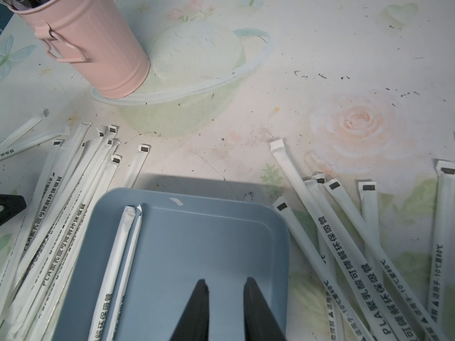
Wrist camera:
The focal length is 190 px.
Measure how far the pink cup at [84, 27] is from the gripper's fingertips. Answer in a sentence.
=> The distance from the fingertips to the pink cup at [84, 27] is 10.7 in.
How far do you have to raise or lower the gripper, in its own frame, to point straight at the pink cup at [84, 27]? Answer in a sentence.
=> For the arm to point straight at the pink cup at [84, 27], its up/down shift in the gripper frame is 5.1 in up.
